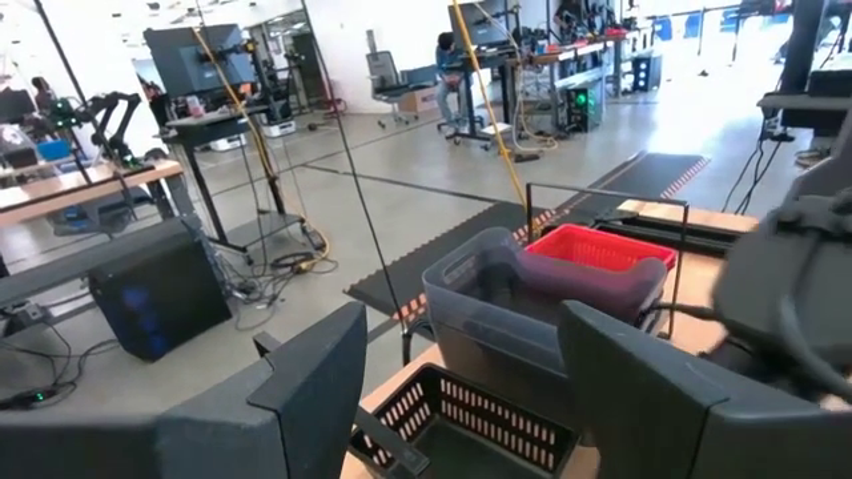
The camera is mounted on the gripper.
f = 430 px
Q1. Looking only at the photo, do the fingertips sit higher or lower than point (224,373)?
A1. In the photo, the fingertips appear higher than point (224,373).

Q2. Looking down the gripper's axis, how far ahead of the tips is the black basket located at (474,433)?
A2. About 9.5in, forward only.

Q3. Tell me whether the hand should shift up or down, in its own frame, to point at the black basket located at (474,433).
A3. Move the gripper down.

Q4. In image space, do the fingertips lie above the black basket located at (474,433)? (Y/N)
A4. Y.

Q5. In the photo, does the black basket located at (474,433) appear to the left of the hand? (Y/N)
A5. N

